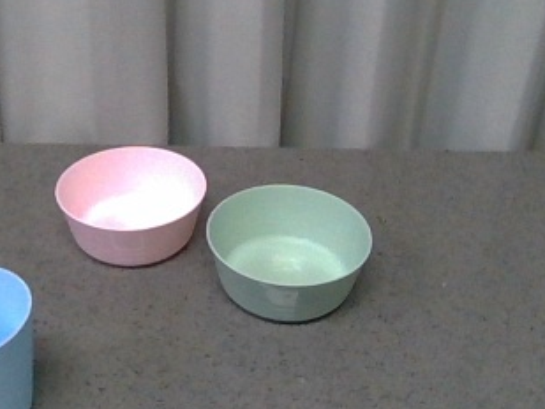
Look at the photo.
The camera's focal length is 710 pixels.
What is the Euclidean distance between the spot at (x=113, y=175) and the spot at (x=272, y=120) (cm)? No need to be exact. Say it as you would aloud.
eighteen centimetres
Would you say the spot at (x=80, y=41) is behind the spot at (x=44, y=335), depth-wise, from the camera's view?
yes
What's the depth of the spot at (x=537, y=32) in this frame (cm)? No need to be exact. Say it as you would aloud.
sixty-seven centimetres
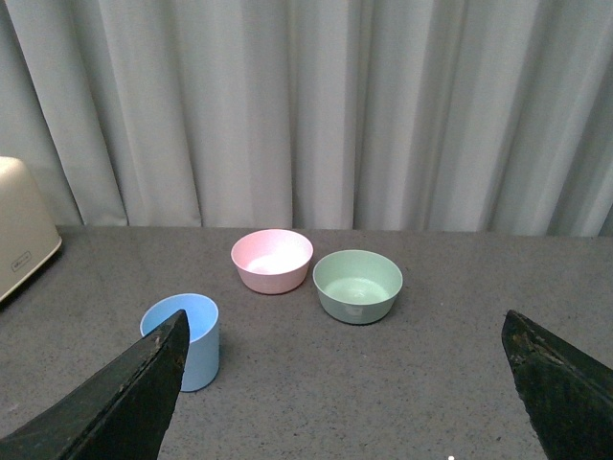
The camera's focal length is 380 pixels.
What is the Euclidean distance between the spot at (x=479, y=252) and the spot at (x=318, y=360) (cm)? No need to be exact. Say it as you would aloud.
thirty-six centimetres
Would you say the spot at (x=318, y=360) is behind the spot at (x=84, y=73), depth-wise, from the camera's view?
no
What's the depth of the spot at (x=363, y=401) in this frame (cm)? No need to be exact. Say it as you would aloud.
forty centimetres
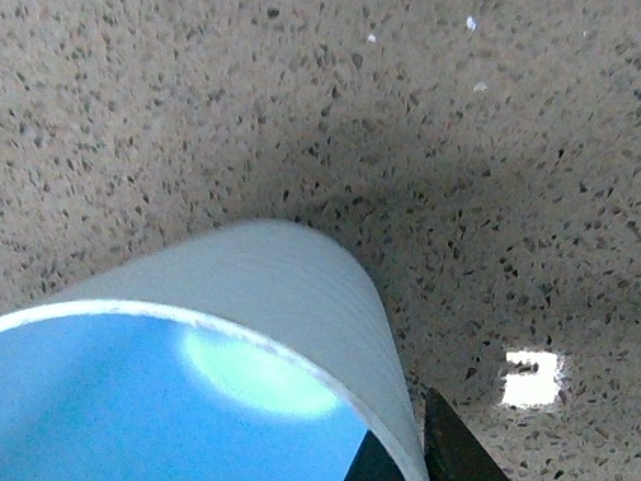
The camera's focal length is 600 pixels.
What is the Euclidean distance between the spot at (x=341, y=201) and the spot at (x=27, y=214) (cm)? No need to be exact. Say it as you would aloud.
nine centimetres
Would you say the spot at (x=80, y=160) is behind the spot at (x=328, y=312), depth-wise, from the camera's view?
yes
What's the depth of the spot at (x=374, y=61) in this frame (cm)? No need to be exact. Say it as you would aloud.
fifteen centimetres
